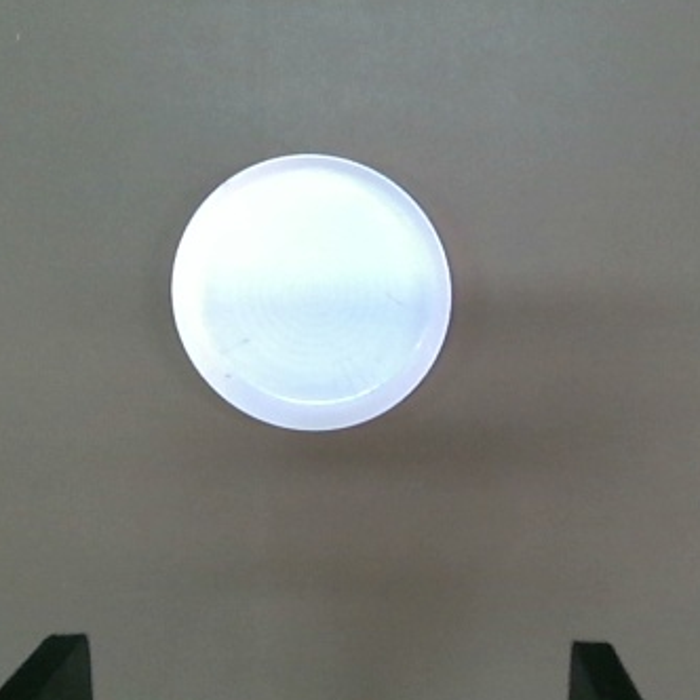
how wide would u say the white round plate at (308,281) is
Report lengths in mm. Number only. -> 185
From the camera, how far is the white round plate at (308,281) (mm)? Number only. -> 554
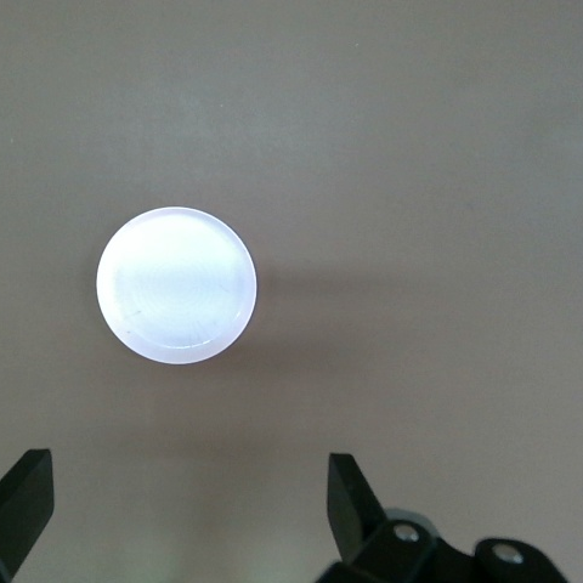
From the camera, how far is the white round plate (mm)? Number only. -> 558
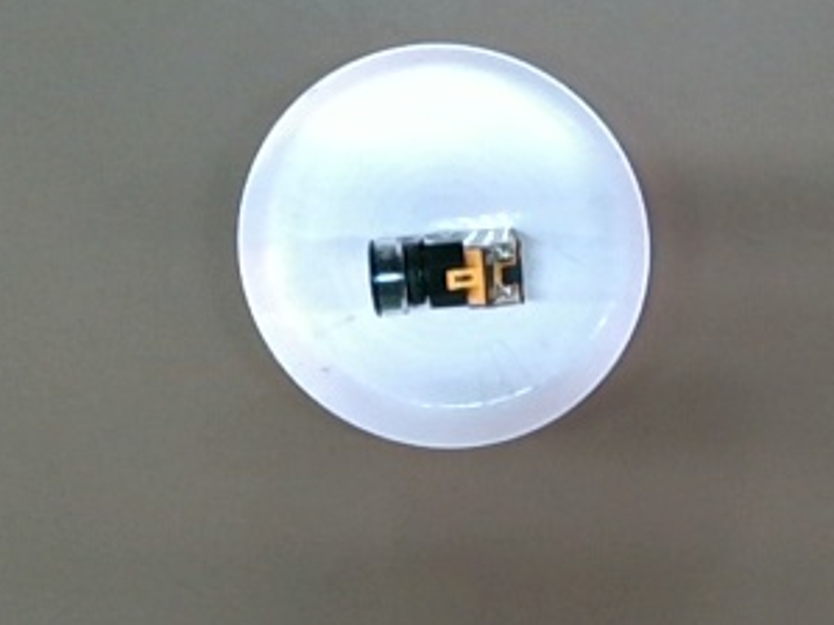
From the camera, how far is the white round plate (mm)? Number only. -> 486
